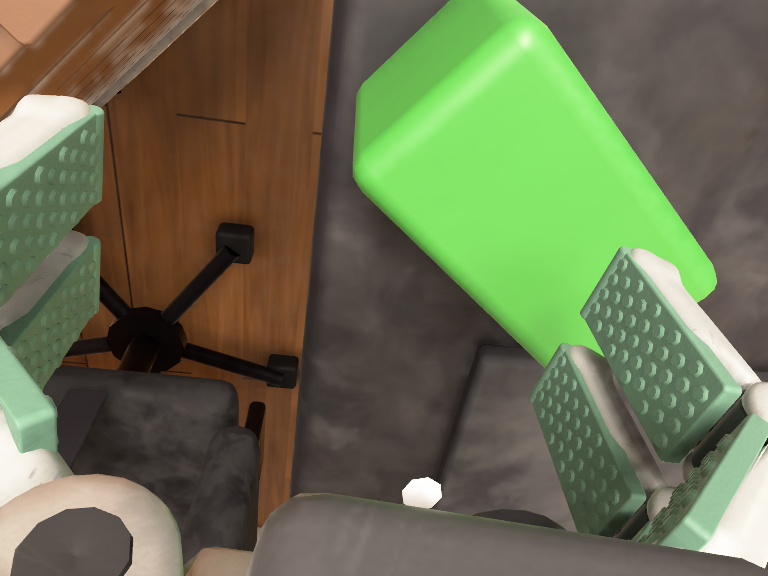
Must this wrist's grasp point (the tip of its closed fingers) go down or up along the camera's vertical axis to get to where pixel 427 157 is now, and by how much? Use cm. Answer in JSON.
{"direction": "up", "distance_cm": 4.1}

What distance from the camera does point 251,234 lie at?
1128 mm

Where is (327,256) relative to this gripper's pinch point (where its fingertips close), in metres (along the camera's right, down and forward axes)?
(-0.025, -0.015, 0.197)

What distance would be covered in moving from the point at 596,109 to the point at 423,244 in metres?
0.073

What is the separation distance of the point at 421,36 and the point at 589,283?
123mm

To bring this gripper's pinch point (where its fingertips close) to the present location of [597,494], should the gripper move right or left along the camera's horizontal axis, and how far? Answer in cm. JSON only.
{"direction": "right", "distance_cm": 5.2}

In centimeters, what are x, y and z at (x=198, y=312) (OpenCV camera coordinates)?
(-40.9, 5.4, 127.8)

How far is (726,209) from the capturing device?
31.9 centimetres

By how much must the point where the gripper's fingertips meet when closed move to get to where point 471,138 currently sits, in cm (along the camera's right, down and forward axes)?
(3.6, -4.6, 5.3)

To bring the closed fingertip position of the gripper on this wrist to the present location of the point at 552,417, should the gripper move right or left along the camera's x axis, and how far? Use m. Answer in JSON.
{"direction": "right", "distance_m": 0.049}

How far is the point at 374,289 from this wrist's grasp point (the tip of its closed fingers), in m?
0.209

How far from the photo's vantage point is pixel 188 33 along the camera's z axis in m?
0.948

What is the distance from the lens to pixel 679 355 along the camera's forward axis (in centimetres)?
10.7

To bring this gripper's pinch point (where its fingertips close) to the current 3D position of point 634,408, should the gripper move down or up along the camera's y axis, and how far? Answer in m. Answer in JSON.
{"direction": "down", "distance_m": 0.027}

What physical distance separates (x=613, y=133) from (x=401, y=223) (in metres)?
0.077

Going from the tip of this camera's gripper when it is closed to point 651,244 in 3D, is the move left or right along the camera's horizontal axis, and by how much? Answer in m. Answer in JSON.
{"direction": "right", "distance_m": 0.106}

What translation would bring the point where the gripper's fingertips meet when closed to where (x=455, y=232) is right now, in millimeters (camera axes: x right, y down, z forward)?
(33, -17, 73)

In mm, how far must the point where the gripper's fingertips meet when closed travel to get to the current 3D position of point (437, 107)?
77

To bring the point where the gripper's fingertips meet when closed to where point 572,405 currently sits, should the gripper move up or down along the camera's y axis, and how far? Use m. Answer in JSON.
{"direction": "down", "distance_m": 0.030}

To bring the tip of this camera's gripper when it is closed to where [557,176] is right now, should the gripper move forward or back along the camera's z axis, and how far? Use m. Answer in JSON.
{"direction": "forward", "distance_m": 0.061}
